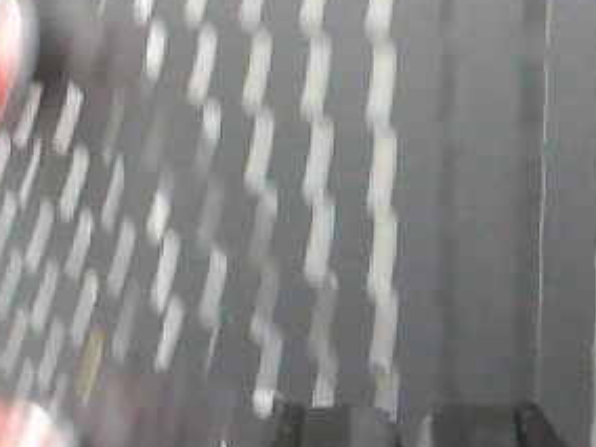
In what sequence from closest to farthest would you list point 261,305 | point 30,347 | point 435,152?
1. point 435,152
2. point 261,305
3. point 30,347

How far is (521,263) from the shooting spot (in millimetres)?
196

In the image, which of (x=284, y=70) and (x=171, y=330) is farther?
(x=171, y=330)

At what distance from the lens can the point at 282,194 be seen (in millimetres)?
233

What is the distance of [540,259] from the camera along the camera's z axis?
19.3 cm

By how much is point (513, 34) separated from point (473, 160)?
0.086ft

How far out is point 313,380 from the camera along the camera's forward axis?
0.785 ft

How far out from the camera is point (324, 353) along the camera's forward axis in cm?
23.5

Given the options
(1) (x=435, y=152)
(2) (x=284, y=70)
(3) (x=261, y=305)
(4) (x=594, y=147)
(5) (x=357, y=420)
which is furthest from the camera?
(3) (x=261, y=305)

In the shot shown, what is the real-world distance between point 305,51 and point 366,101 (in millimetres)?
18

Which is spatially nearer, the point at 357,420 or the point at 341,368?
the point at 357,420

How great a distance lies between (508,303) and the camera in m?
0.200

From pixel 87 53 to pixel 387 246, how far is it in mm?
98

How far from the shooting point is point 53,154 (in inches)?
11.20

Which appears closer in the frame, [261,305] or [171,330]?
[261,305]

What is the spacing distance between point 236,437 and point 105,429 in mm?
50

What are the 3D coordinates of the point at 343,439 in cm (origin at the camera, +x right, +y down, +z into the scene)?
(0.5, 2.1, 10.3)

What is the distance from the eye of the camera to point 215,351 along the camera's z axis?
25.9cm

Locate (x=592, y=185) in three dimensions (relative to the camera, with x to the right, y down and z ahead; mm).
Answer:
(53, -7, 182)

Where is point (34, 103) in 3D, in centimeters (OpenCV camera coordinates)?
(-6.9, -3.2, 28.5)

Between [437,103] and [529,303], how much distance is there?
1.67 inches

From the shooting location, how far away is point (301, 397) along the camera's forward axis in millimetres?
243

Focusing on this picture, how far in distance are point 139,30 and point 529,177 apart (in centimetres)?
10.7
